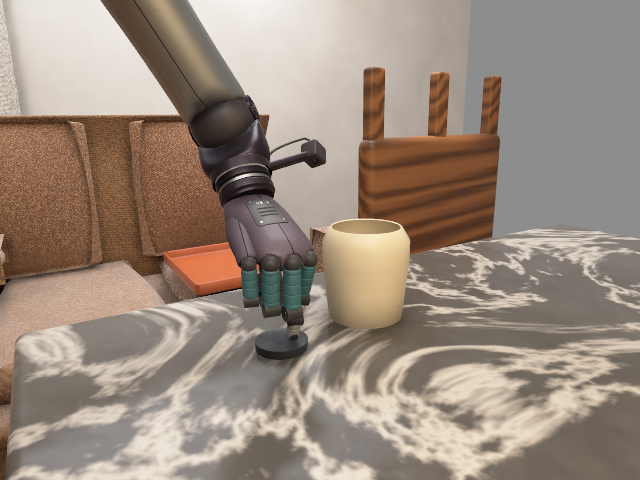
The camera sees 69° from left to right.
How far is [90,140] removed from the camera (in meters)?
1.546

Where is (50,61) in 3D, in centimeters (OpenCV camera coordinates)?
(-103.1, -68.3, 177.0)

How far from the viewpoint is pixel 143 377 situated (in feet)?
1.431

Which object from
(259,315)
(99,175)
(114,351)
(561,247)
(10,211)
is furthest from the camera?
(99,175)

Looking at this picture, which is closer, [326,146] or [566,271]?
[566,271]

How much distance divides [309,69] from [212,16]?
0.529 m

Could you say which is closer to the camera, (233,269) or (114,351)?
(114,351)

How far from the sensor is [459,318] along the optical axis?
556 millimetres

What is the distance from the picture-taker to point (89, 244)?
1572 mm

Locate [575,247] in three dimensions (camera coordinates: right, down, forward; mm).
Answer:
(470, 14, 852)

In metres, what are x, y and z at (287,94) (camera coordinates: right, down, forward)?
(-0.162, -0.724, 2.302)

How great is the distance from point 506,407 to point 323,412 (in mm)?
152

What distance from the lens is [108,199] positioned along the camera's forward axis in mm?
1593

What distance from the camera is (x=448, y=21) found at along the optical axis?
2.735 meters

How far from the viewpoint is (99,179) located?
1569 mm

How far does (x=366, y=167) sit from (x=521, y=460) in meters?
0.700

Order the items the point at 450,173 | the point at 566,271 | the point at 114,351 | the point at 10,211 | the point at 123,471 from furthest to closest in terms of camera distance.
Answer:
the point at 10,211 > the point at 450,173 > the point at 566,271 > the point at 114,351 > the point at 123,471

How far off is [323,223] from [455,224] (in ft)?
4.806

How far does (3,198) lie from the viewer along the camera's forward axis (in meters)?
1.386

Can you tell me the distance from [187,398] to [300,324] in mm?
130

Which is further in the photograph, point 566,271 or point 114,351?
point 566,271

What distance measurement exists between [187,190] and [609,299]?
4.554 feet

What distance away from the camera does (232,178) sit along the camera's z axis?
470 mm
